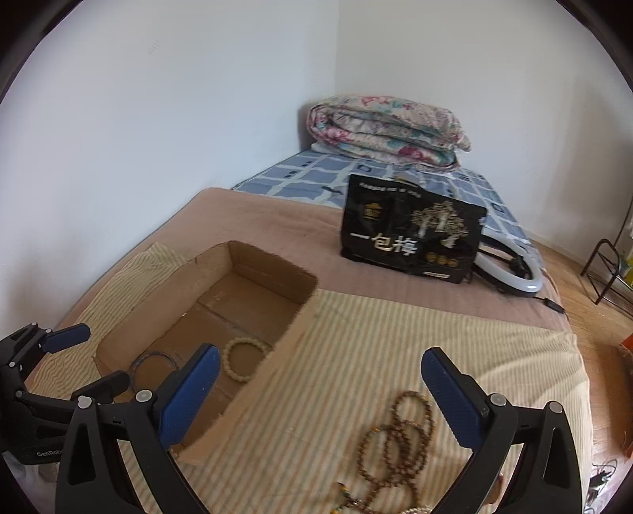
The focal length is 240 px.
Operator: Estimate, in the real 3D scene, the distance from the surface at column 374, row 125 to the surface at column 189, row 294.
Options: 1012 mm | 2134 mm
Robot: 1012 mm
Operator: What's the distance from my viewpoint to the surface at column 367, row 202?
Options: 174 mm | 784 mm | 369 mm | 1664 mm
Robot: 369 mm
Operator: What's the depth of the surface at column 135, row 235 in this frame?
Options: 437 mm | 248 mm
Robot: 437 mm
Operator: Estimate how far from the lens the surface at column 184, row 196 is.
Options: 1208 mm | 114 mm | 250 mm | 549 mm
Robot: 549 mm
